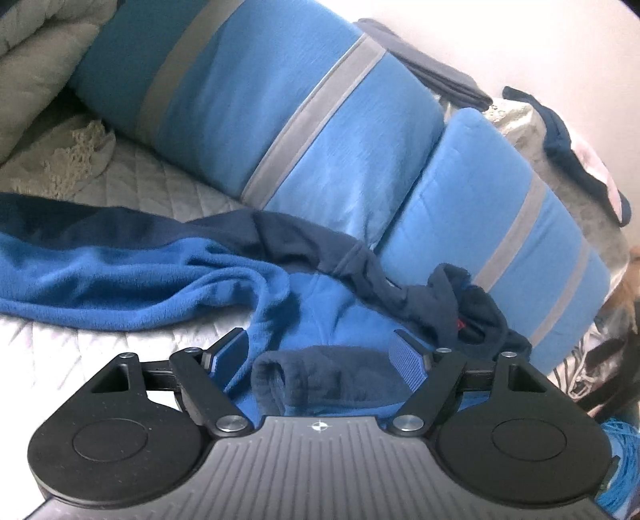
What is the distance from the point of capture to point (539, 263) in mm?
436

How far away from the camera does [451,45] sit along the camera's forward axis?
51.0 cm

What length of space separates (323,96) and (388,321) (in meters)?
0.31

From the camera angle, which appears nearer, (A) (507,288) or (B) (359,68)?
(B) (359,68)

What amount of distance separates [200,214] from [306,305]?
18.6 cm

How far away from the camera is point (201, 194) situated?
1.256ft

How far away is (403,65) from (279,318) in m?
0.41

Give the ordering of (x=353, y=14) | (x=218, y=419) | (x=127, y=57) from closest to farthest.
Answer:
(x=218, y=419)
(x=127, y=57)
(x=353, y=14)

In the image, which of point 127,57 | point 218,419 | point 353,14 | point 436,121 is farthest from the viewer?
point 353,14

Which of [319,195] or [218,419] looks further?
[319,195]

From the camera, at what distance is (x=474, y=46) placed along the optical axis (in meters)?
0.49

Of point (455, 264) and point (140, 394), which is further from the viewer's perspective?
point (455, 264)

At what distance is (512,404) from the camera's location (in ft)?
0.20

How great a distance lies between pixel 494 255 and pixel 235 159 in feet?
1.38

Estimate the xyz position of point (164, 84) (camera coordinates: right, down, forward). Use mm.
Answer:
(-204, -237, 291)

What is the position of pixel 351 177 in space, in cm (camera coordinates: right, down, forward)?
(4.0, -12.0, 38.0)

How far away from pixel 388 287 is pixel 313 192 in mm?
158

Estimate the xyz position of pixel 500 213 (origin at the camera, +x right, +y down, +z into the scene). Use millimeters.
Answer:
(289, -87, 413)

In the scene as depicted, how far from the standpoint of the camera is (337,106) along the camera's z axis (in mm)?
343

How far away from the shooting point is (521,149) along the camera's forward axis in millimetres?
468

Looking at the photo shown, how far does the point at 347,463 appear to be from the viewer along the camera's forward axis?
4.9 cm

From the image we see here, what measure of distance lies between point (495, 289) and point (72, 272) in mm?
570

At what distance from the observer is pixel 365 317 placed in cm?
36.8
